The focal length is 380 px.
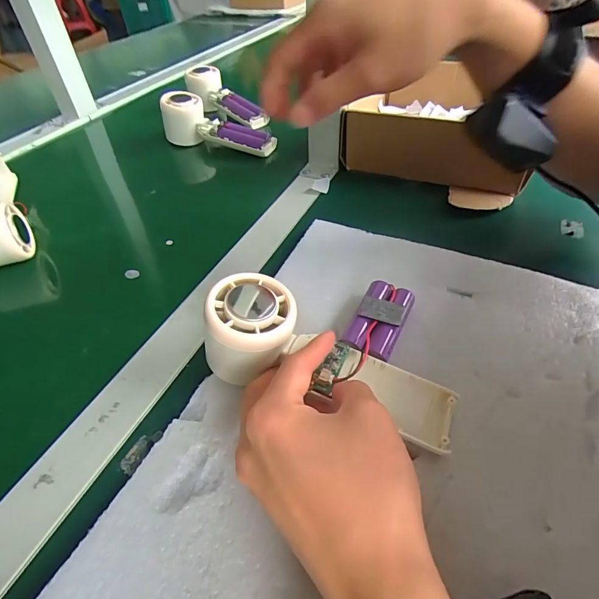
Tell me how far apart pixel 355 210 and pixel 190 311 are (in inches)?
8.32

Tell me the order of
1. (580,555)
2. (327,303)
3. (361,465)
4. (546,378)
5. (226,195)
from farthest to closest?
(226,195), (327,303), (546,378), (580,555), (361,465)

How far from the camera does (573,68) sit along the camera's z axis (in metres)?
0.243

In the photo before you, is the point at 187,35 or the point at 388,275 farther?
the point at 187,35

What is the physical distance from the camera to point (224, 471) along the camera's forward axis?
0.731ft

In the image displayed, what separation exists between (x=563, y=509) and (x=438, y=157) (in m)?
0.340

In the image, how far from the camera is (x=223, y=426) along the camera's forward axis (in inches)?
9.46

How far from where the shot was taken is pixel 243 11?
113.6cm

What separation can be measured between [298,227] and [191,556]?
11.38 inches

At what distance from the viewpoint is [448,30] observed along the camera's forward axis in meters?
0.219

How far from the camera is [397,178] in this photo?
453 millimetres

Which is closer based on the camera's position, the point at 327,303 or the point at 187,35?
the point at 327,303

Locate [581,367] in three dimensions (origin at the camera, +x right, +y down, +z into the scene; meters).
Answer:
(0.189, 0.046, 0.258)

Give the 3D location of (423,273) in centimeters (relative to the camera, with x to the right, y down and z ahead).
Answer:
(10.6, -2.2, 32.8)

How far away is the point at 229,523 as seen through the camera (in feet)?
0.669

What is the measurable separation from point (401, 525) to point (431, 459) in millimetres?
91

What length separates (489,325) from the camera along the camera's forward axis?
290 millimetres

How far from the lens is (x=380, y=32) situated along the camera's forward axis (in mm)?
220

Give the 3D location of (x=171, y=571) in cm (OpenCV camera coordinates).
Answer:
(-6.2, 13.3, 18.8)

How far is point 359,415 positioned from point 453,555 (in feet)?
0.296

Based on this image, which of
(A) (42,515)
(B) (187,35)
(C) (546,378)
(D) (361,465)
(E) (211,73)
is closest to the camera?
(D) (361,465)

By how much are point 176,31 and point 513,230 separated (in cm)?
126.1

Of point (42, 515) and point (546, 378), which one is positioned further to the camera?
point (546, 378)
